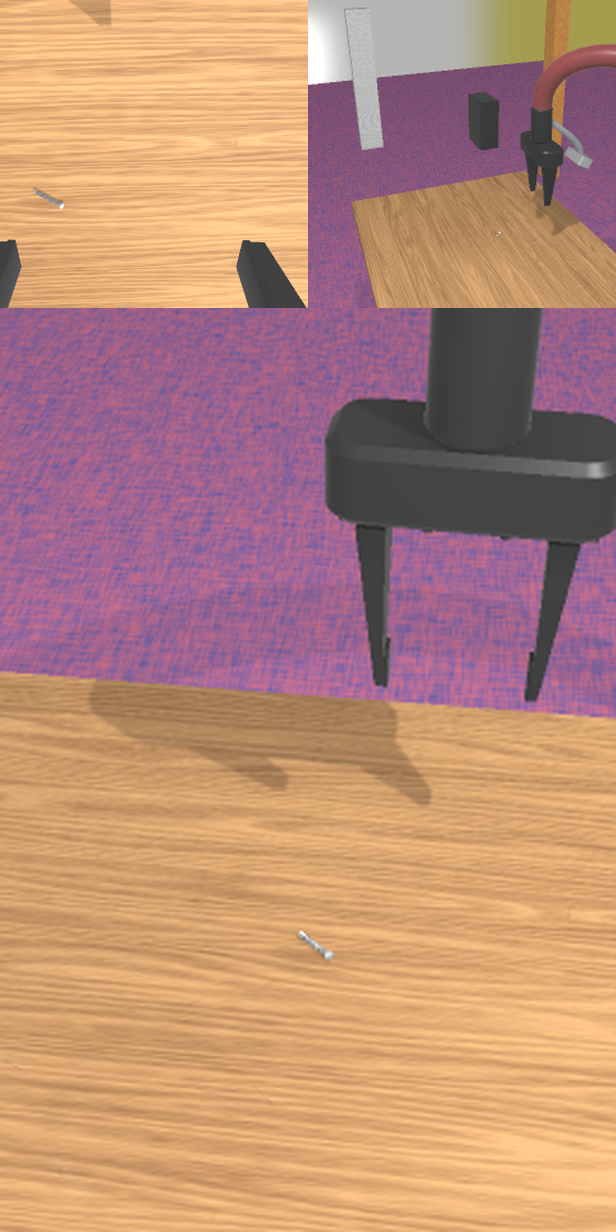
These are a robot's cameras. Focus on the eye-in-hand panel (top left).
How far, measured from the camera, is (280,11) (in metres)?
0.18

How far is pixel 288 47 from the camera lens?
19.4cm

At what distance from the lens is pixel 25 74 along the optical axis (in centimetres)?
19.2

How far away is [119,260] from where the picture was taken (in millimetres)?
281

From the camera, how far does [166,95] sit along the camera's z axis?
20.5 centimetres

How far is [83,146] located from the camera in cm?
22.1

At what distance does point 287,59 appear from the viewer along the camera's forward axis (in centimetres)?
19.8

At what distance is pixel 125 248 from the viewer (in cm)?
27.4

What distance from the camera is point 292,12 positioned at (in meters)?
0.18
